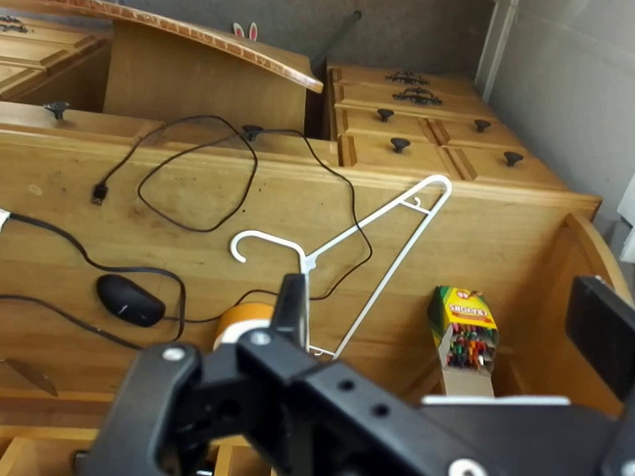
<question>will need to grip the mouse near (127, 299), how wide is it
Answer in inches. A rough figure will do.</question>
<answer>2 inches</answer>
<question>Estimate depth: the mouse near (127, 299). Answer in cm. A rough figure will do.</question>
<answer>71 centimeters</answer>
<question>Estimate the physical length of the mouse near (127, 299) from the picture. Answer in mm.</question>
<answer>105 millimeters</answer>
